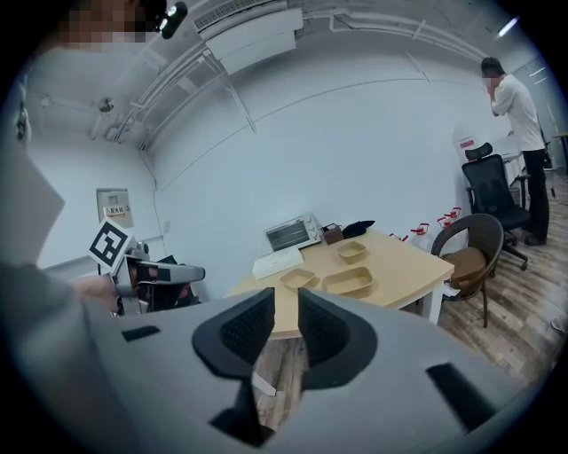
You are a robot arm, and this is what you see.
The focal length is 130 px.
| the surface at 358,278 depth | 427 mm |
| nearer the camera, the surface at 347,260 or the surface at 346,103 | the surface at 347,260 |
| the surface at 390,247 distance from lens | 520 mm |
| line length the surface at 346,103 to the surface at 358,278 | 1640 mm |
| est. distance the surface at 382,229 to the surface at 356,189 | 482 mm |
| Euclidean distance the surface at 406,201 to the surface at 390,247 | 977 mm |
